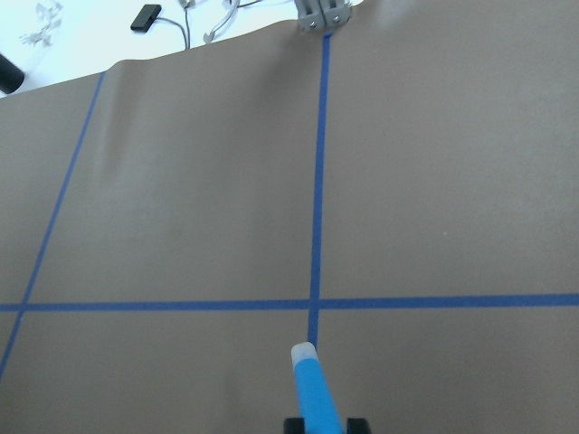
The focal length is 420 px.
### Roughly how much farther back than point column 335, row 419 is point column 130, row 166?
414 mm.

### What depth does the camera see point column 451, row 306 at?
369 mm.

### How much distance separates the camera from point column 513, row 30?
508 mm.

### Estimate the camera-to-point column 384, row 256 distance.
410 mm.

